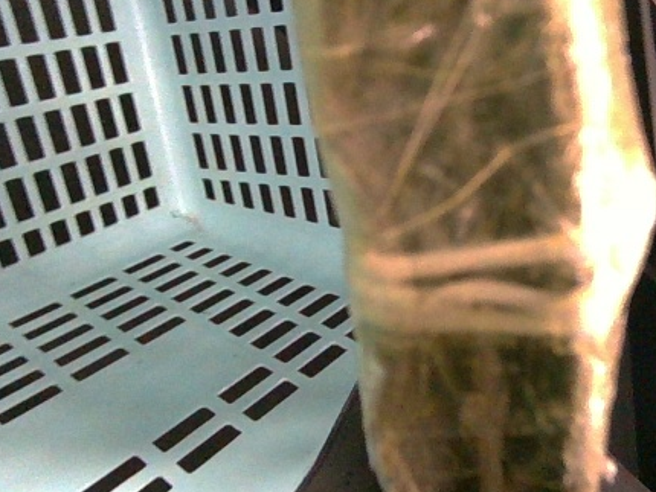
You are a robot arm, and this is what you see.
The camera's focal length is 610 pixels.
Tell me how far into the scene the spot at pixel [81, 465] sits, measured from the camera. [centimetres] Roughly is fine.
22
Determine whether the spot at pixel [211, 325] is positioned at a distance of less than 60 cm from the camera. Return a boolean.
true
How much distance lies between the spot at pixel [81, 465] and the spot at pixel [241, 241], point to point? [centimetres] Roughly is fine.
15
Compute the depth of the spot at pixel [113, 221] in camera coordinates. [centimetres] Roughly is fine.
34
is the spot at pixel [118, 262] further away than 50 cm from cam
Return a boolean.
false
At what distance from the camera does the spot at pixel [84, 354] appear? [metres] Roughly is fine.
0.27
